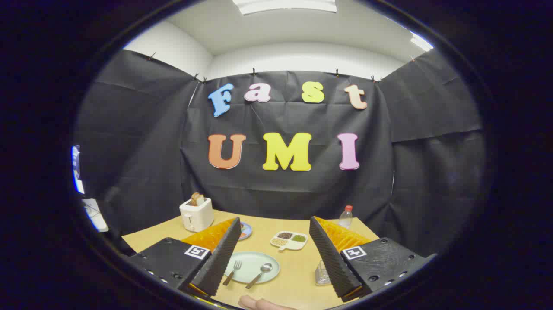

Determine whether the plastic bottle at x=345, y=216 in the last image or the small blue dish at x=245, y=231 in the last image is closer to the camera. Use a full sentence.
Of the plastic bottle at x=345, y=216 in the last image and the small blue dish at x=245, y=231 in the last image, the shallower in depth is the plastic bottle.
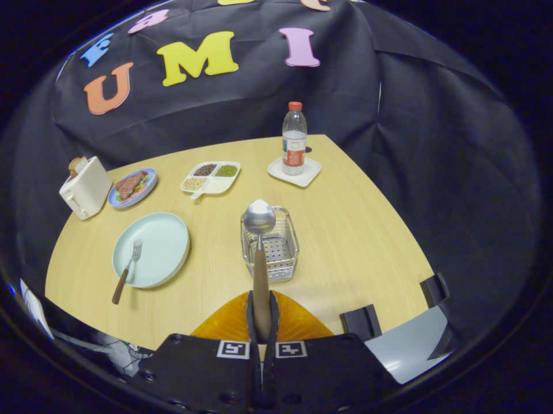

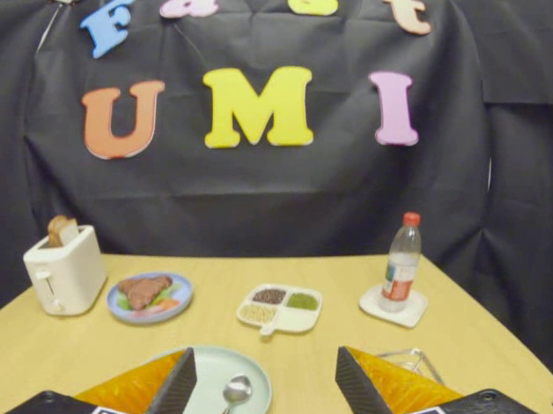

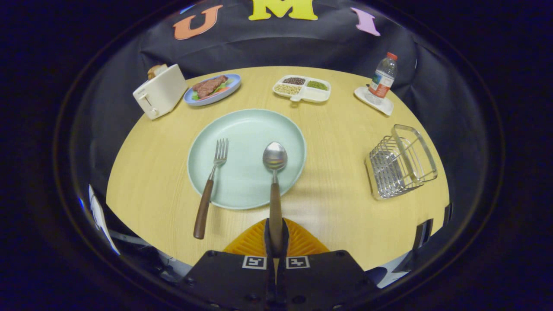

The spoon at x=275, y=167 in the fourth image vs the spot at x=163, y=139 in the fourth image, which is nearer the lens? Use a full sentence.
In the depth comparison of the spoon at x=275, y=167 in the fourth image and the spot at x=163, y=139 in the fourth image, the closer one is the spoon at x=275, y=167 in the fourth image.
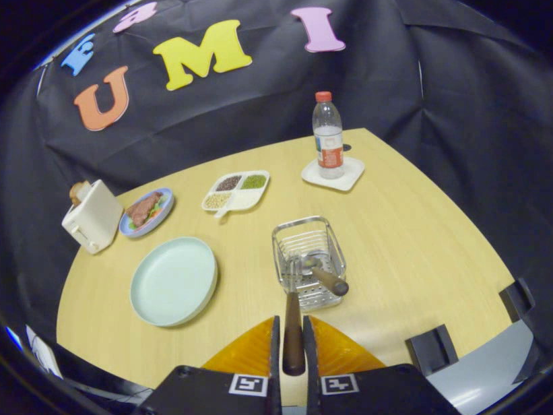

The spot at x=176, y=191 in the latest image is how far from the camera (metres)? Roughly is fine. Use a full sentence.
By my estimate, the spot at x=176, y=191 in the latest image is 0.69 metres from the camera.
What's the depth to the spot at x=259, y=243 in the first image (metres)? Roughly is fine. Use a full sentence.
From where the picture was taken, the spot at x=259, y=243 in the first image is about 0.53 metres away.
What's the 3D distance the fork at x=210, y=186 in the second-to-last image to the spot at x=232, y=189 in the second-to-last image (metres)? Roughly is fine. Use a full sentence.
The spot at x=232, y=189 in the second-to-last image lies at a distance from the fork at x=210, y=186 in the second-to-last image of about 0.04 metres.
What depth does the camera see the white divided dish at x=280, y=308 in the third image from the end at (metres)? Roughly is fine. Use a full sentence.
The white divided dish at x=280, y=308 in the third image from the end is at a depth of 0.53 metres.
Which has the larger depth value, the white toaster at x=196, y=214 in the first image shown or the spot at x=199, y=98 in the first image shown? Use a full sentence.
Between the white toaster at x=196, y=214 in the first image shown and the spot at x=199, y=98 in the first image shown, the one lying at greater depth is the spot at x=199, y=98 in the first image shown.
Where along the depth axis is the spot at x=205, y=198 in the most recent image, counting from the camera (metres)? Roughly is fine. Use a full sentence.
The camera sees the spot at x=205, y=198 in the most recent image at a depth of 0.56 metres.
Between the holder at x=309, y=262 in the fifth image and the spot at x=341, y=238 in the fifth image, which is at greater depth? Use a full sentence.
As for the holder at x=309, y=262 in the fifth image and the spot at x=341, y=238 in the fifth image, the farther away is the spot at x=341, y=238 in the fifth image.
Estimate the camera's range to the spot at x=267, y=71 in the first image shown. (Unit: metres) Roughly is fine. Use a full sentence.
Measured from the camera, the spot at x=267, y=71 in the first image shown is 1.08 metres away.
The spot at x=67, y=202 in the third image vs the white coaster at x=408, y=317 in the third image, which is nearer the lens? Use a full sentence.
Looking at the spot at x=67, y=202 in the third image and the white coaster at x=408, y=317 in the third image, what sits nearer the lens is the white coaster at x=408, y=317 in the third image.
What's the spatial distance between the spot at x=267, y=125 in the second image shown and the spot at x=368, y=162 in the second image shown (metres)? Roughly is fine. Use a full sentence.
The 3D distance between the spot at x=267, y=125 in the second image shown and the spot at x=368, y=162 in the second image shown comes to 0.63 metres.
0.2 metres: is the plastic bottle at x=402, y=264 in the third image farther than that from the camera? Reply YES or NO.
YES
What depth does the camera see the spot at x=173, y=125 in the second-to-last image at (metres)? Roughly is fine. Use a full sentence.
The z-distance from the camera to the spot at x=173, y=125 in the second-to-last image is 0.31 metres.
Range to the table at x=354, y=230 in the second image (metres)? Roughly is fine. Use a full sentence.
The range from the camera to the table at x=354, y=230 in the second image is 0.36 metres.
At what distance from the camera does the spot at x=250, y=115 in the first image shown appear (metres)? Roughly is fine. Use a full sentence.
From where the picture was taken, the spot at x=250, y=115 in the first image shown is about 1.06 metres away.
